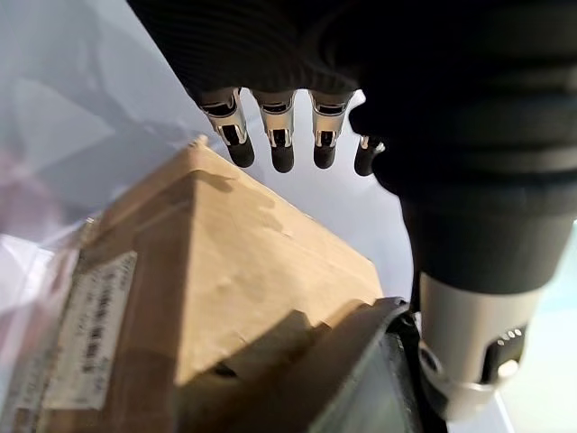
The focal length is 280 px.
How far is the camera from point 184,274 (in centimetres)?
11.1

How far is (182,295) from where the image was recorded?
0.106m

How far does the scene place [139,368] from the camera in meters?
0.101

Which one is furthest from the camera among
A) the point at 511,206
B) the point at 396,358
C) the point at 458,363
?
the point at 396,358

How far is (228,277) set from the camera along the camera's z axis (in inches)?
4.91

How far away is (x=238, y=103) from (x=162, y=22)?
6.2 centimetres

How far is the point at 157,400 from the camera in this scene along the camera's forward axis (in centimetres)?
9.0

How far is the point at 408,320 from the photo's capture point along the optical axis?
0.170m

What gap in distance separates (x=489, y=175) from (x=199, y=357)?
0.326ft

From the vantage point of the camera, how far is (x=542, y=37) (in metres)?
0.039

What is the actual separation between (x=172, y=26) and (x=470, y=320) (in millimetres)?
101

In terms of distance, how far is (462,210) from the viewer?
5.6cm

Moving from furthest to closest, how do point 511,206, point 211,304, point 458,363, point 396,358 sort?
1. point 396,358
2. point 211,304
3. point 458,363
4. point 511,206

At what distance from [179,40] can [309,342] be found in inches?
5.22

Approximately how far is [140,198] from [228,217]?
0.212ft

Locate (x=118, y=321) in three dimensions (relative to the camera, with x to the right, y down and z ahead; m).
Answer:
(-0.075, 0.038, 0.121)

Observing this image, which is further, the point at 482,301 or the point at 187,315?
the point at 187,315

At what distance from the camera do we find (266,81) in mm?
82

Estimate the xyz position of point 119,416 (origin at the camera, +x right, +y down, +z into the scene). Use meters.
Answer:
(-0.060, 0.063, 0.097)

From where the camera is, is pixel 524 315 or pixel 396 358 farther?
pixel 396 358

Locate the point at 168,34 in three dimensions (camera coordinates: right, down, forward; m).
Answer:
(-0.031, -0.049, 0.070)

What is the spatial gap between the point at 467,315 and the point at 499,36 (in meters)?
0.058
